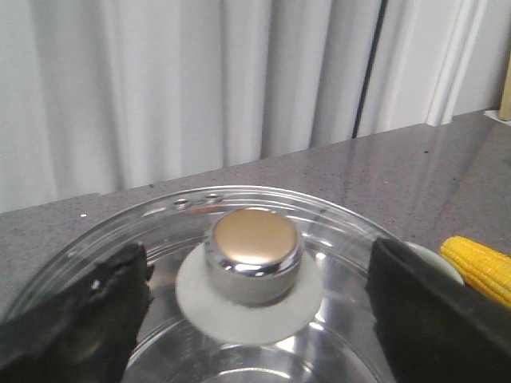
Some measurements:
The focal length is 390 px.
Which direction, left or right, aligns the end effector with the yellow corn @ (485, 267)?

Right.

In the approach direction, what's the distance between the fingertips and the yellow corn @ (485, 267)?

~9.7 inches.

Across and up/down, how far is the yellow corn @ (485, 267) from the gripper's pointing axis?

9.3 inches to the right; 6.2 inches down.

